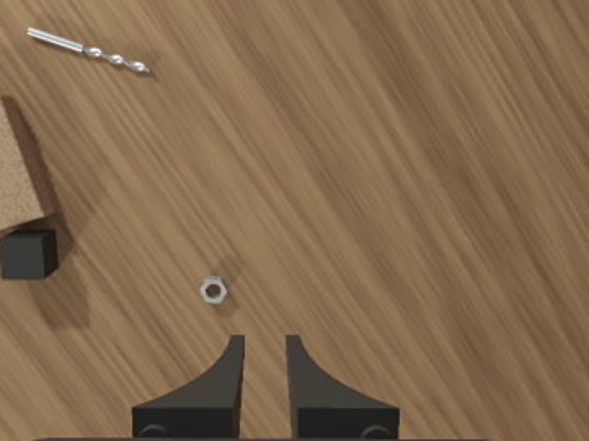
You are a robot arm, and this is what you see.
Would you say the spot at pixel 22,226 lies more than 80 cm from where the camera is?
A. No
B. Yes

A.

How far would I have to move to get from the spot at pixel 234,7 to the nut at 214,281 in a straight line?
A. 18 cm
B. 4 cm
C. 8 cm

A.

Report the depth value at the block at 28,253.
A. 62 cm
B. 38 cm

B.

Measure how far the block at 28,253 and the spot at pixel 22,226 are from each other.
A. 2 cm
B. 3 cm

B.

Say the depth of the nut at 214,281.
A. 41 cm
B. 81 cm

A.

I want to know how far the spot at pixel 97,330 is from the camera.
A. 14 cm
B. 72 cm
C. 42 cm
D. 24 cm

C.

